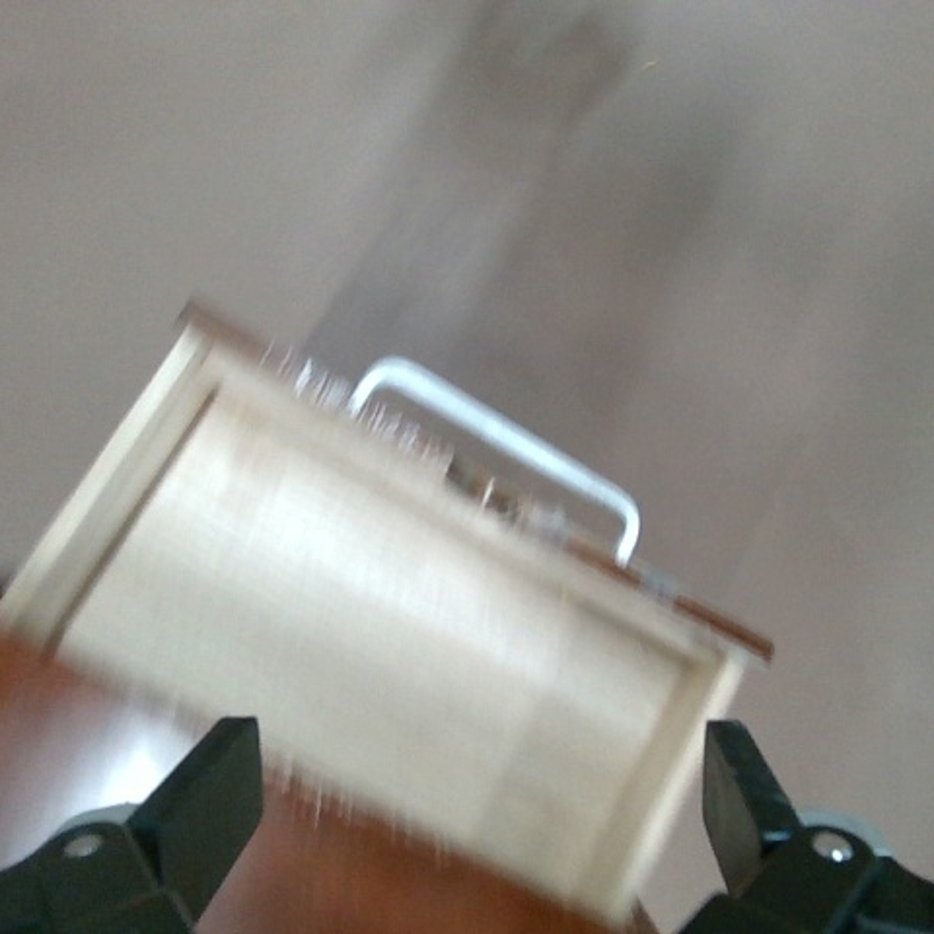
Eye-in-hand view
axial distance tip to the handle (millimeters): 379
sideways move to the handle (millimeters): 85 to the left
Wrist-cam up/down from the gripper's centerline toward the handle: up
